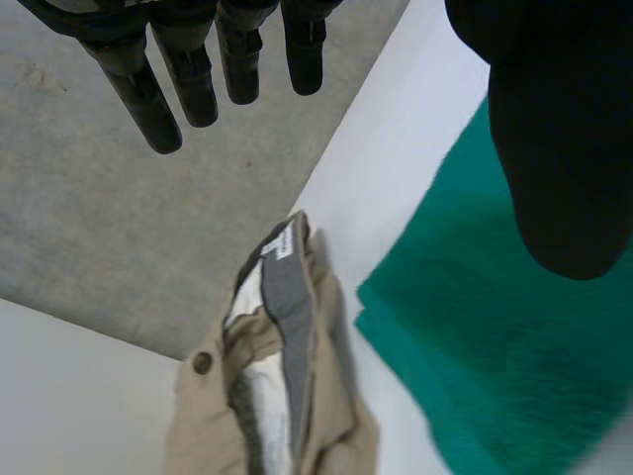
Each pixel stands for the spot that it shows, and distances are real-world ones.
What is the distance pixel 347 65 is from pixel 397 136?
11.19 inches

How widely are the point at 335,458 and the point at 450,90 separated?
0.325 meters

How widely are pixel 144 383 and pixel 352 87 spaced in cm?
57.3

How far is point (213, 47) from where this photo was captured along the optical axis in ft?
1.902

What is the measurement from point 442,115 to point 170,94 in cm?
41.4

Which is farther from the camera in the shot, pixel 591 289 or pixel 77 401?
pixel 77 401

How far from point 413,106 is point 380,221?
147mm

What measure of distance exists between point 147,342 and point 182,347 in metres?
0.058

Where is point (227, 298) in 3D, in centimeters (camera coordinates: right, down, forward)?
(-8.4, 5.4, 36.5)

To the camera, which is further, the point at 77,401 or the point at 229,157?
the point at 229,157

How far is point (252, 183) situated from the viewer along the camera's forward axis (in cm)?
64.8

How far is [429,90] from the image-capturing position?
0.406m

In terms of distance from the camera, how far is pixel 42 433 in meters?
0.412

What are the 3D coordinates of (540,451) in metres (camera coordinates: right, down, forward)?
(0.090, 0.085, 0.155)

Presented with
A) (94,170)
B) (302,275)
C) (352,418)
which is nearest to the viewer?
(352,418)

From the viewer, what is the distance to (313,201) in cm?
58.1

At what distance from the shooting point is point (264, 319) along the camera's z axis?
0.332m

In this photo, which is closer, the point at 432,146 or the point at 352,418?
the point at 352,418

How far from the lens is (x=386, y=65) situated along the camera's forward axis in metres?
0.585

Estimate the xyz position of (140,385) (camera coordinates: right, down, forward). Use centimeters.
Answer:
(-25.9, 21.2, 56.5)

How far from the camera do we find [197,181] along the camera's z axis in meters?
0.624

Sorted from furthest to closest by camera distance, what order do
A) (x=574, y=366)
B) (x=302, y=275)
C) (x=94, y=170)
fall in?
(x=94, y=170) → (x=302, y=275) → (x=574, y=366)

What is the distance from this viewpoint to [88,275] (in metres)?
0.615
